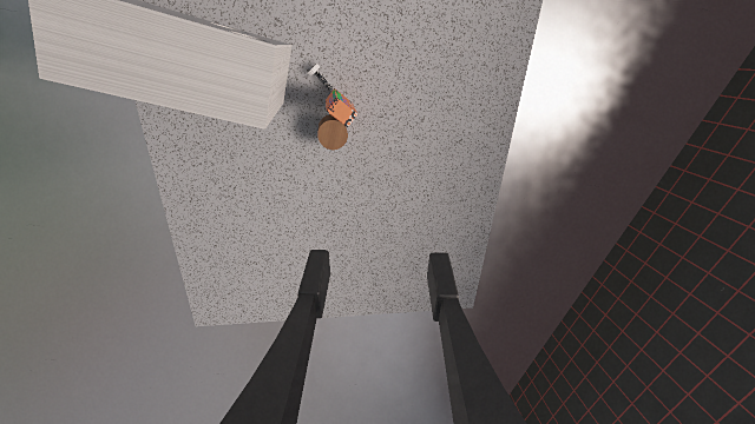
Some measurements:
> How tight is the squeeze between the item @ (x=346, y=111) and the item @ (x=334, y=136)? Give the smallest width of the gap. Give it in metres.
0.005 metres
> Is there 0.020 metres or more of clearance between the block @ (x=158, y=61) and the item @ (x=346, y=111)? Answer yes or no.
yes
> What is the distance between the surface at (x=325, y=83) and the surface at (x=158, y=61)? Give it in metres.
0.139 metres
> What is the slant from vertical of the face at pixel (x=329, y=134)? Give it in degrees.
90 deg
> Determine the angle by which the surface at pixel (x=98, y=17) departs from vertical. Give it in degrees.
90 deg
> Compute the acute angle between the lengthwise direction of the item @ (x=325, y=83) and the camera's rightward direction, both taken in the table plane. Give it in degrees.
48 deg
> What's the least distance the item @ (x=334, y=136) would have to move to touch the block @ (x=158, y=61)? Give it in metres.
0.037 metres
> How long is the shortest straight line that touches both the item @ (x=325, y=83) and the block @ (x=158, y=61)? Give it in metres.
0.017 metres
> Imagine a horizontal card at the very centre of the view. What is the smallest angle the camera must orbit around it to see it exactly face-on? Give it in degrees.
28 deg
